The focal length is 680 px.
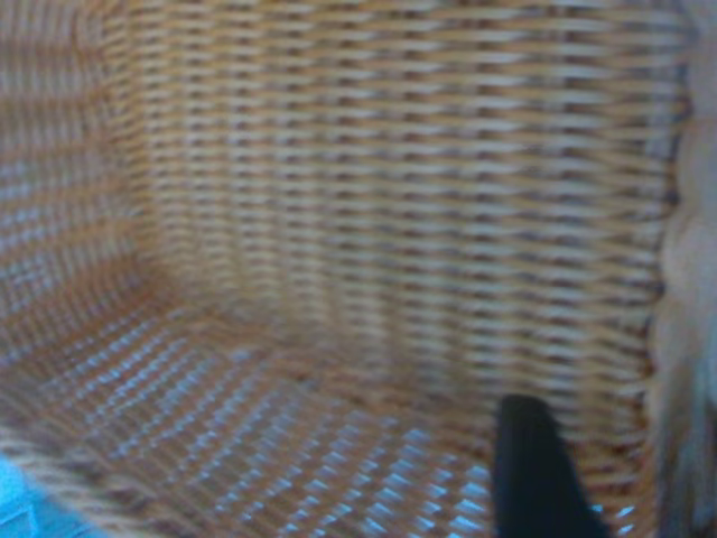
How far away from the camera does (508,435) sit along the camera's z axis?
4.35 inches

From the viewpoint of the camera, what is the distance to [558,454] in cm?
10.2

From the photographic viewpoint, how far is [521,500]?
0.298 ft

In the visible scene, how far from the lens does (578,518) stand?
0.283ft

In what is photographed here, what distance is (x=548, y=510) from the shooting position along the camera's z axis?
88 mm
